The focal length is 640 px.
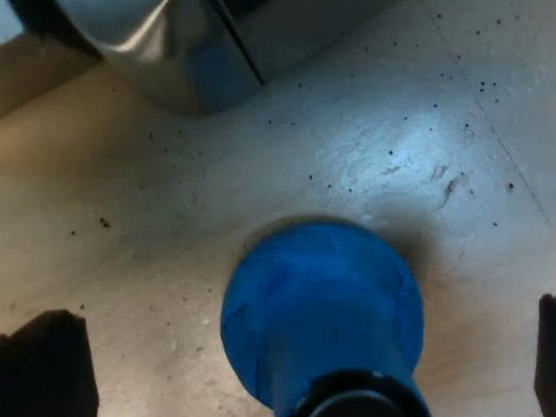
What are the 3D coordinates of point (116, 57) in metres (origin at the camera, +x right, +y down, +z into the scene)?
(-0.028, -0.026, 0.110)

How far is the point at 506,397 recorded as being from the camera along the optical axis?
6.71 inches

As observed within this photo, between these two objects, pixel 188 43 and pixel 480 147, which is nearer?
pixel 188 43

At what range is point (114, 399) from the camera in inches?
6.58

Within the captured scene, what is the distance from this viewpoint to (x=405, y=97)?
0.160 meters

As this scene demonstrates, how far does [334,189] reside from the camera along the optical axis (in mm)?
162

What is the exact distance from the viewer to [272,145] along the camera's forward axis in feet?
0.525

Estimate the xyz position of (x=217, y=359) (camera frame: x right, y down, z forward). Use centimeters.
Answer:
(-1.6, 3.9, 16.7)

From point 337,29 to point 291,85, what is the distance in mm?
27

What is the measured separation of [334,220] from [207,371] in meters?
0.052

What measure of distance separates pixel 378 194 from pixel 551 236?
0.047 m

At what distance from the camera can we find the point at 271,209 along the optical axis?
16.2 cm

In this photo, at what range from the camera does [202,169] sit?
0.160 m

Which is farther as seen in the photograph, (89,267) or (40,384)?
(89,267)

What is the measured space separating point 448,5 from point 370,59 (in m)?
0.023

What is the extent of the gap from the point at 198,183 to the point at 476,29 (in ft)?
0.260

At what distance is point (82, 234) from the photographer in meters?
0.161

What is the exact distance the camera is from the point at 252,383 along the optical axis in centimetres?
14.5

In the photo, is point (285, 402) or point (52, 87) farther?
point (52, 87)

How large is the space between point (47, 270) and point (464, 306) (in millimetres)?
107

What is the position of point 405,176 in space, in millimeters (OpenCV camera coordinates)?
(32, -8, 162)
